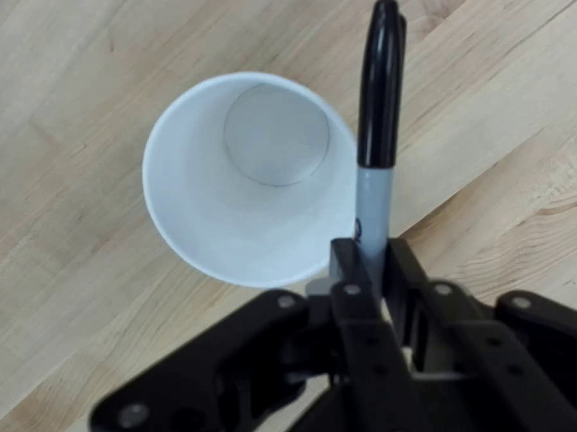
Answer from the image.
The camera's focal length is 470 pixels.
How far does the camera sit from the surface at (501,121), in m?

Around 0.275m.

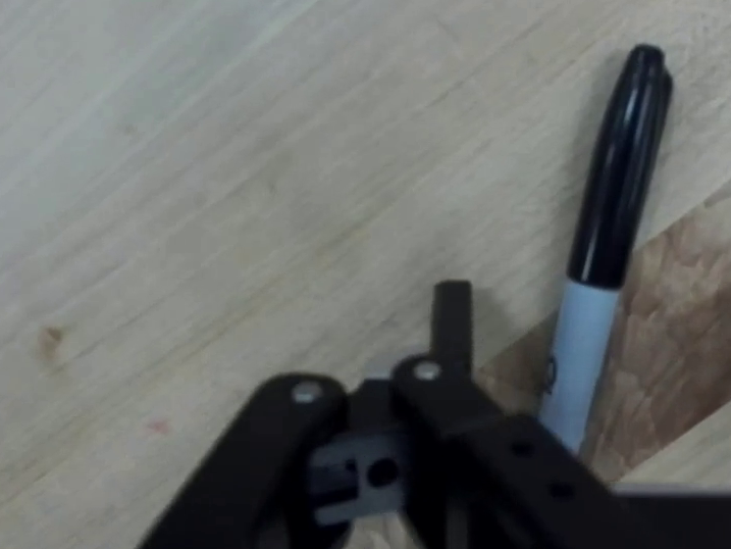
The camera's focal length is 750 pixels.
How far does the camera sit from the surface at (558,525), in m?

Around 0.080m.

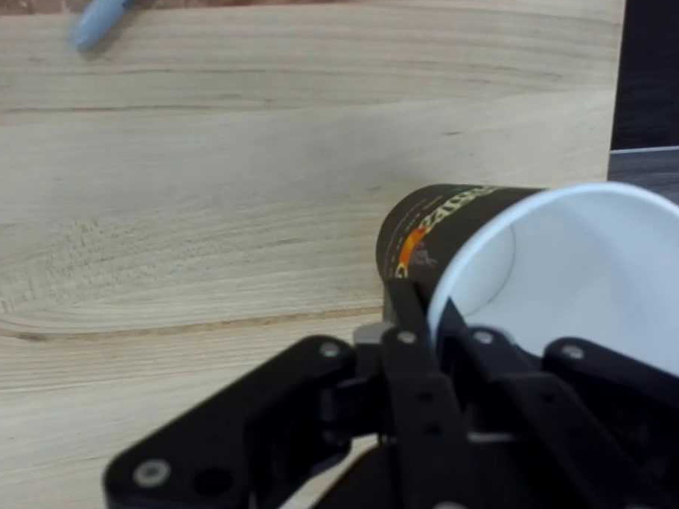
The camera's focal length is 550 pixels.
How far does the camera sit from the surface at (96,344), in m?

Around 0.262m.

